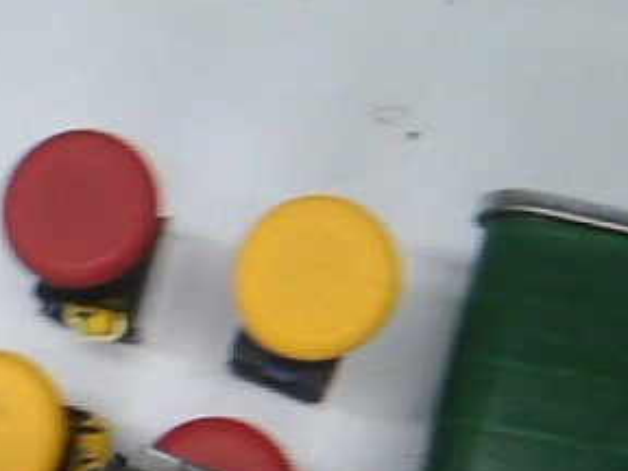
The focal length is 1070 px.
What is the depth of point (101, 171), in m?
0.251
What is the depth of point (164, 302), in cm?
32.1
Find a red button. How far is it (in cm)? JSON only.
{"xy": [81, 195], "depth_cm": 25.0}
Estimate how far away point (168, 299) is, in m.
0.321
